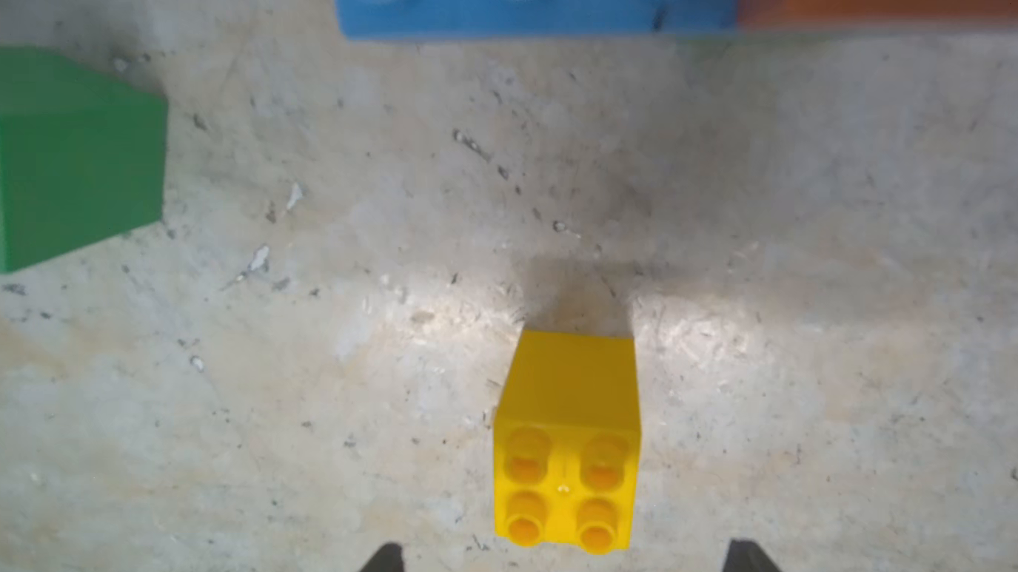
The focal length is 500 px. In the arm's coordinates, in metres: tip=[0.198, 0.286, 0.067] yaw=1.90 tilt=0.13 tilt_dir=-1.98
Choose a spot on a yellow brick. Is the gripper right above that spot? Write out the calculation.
Yellow brick: at (568, 412)
Spot straight below the gripper: (583, 484)
Offset right in the image: about -0.004 m
Offset up in the image: about 0.013 m
Image right, in the arm's axes = (cos(yaw), sin(yaw)) = (cos(1.90), sin(1.90)) = (-0.323, 0.946)
Image up, in the arm's axes = (-sin(yaw), cos(yaw)) = (-0.946, -0.323)
Move = offset right * image right + offset up * image up = -0.004 * (-0.323, 0.946) + 0.013 * (-0.946, -0.323) = (-0.011, -0.008) m
New position = tip + move = (0.198, 0.286) + (-0.011, -0.008) = (0.187, 0.278) m
Distance to move = sqrt((-0.011)^2 + (-0.008)^2) = 0.014 m
Lined up (within 0.02 m)? 0.014 < 0.02, so yes
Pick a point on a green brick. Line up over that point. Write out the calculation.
Green brick: at (15, 143)
Spot straight below the gripper: (583, 484)
Offset right in the image: about -0.111 m
Offset up in the image: about 0.067 m
Image right, in the arm's axes = (cos(yaw), sin(yaw)) = (cos(1.90), sin(1.90)) = (-0.323, 0.946)
Image up, in the arm's axes = (-sin(yaw), cos(yaw)) = (-0.946, -0.323)
Move = offset right * image right + offset up * image up = -0.111 * (-0.323, 0.946) + 0.067 * (-0.946, -0.323) = (-0.028, -0.127) m
New position = tip + move = (0.198, 0.286) + (-0.028, -0.127) = (0.170, 0.159) m
Distance to move = sqrt((-0.028)^2 + (-0.127)^2) = 0.130 m
Lined up already (within 0.02 m)? 0.130 >= 0.02, so no
